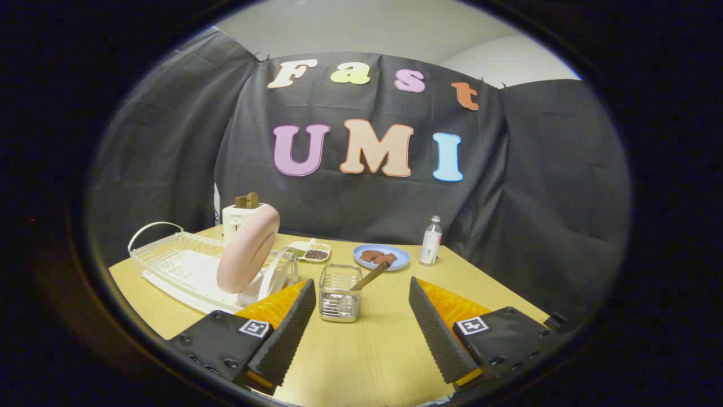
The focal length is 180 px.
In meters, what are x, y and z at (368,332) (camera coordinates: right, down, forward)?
(0.005, 0.256, 0.272)

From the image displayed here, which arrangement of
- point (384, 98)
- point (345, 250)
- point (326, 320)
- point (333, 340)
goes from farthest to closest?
point (384, 98) → point (345, 250) → point (326, 320) → point (333, 340)

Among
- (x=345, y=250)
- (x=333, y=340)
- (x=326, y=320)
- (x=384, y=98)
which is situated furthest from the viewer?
(x=384, y=98)

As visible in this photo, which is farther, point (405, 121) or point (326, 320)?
point (405, 121)

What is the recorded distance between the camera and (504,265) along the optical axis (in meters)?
0.822

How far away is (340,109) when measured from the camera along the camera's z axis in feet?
2.858

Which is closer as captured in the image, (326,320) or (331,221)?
(326,320)

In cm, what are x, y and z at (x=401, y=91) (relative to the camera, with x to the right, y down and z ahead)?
(21.7, -82.6, 88.5)

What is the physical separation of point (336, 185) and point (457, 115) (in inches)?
35.96

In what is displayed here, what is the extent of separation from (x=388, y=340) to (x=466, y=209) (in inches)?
37.89

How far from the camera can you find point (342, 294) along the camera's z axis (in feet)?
0.942

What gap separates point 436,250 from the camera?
0.631 meters

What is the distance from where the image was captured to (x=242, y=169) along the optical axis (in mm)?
825

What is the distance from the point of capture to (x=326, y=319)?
0.294 m

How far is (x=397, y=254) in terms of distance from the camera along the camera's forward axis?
2.308ft

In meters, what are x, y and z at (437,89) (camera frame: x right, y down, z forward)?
(0.470, -0.915, 0.897)

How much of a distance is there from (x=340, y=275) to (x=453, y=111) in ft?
3.956

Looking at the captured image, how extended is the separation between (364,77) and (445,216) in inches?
42.24

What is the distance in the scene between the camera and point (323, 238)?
96.6 cm

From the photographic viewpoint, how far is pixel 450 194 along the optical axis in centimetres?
96.8

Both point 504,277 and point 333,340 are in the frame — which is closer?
point 333,340

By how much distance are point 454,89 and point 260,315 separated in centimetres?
148.2

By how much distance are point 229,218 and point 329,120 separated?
754mm
